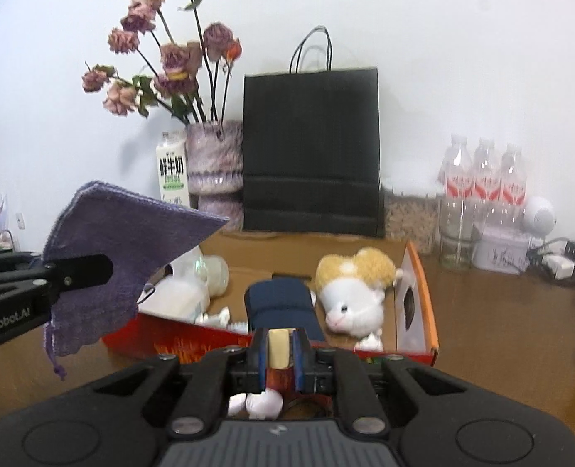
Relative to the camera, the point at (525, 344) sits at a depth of 27.1 cm.
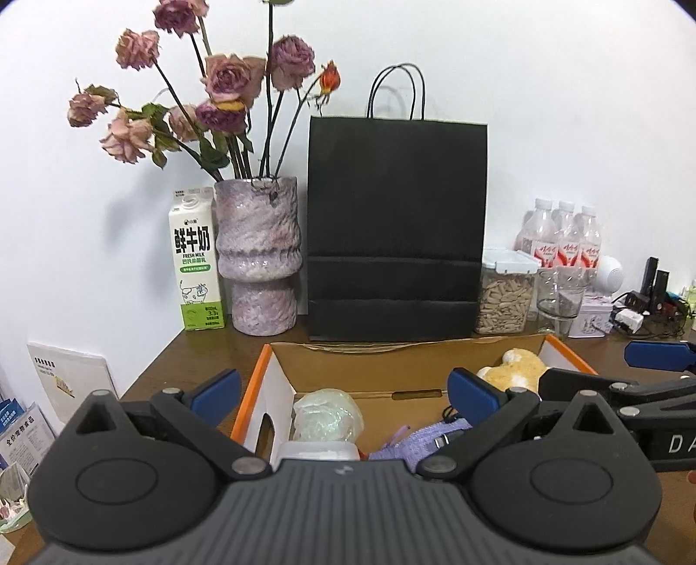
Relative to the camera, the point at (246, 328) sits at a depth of 49.9 cm.
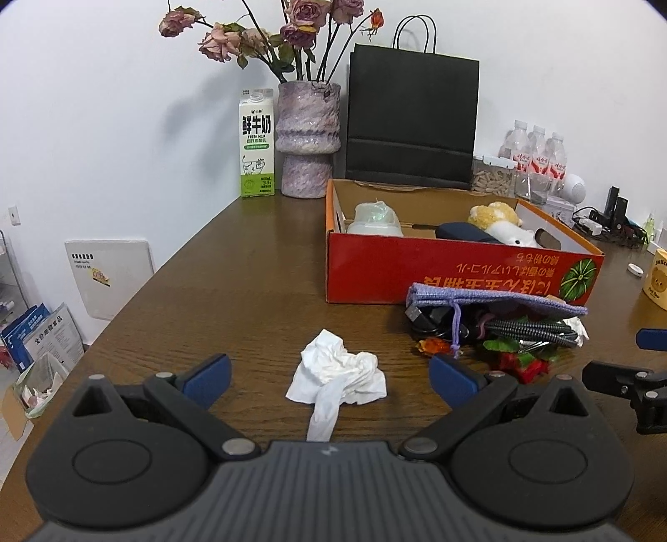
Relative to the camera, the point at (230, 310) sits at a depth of 28.1 cm.
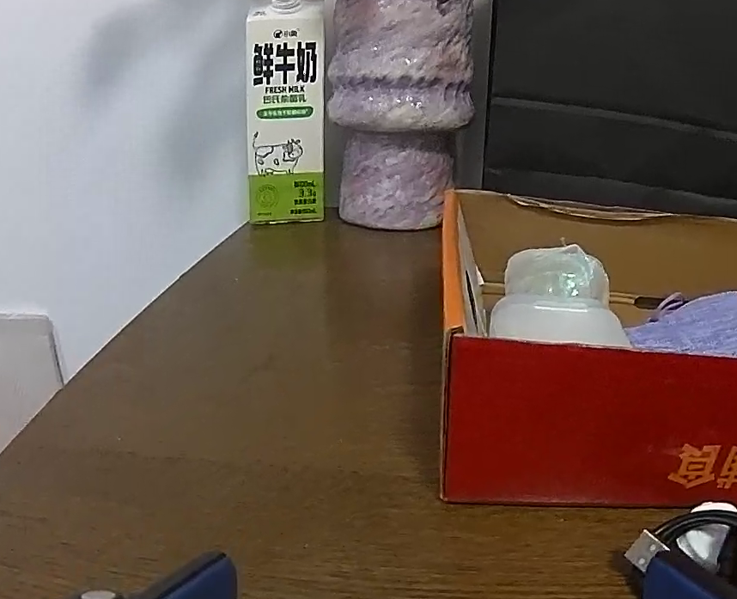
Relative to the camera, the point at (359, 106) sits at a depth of 54.6 cm.
